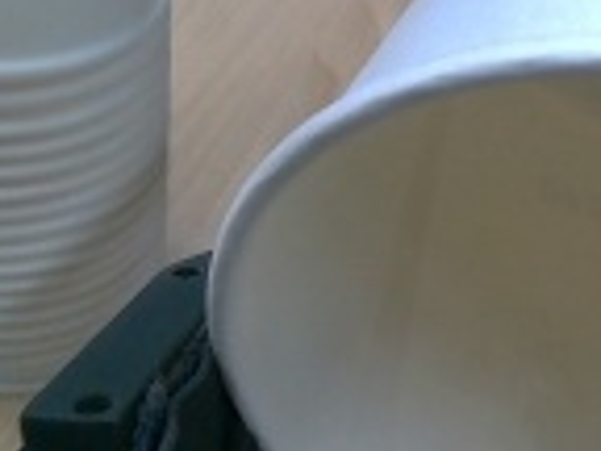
Checking: how far is the surface at x=194, y=73 from the surface at x=390, y=281?
Options: 7 cm | 3 cm | 27 cm | 14 cm
Answer: 27 cm
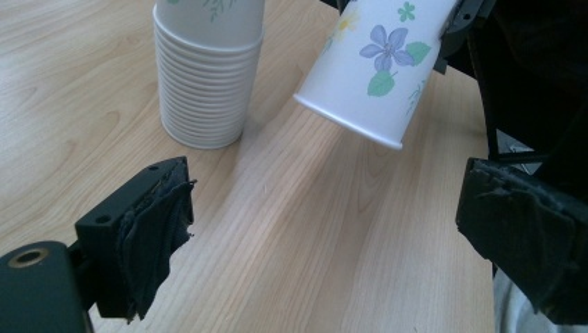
Checking: how far is the surface at x=149, y=319 from the surface at x=139, y=183?
Options: 9 cm | 13 cm | 4 cm | 6 cm
Answer: 13 cm
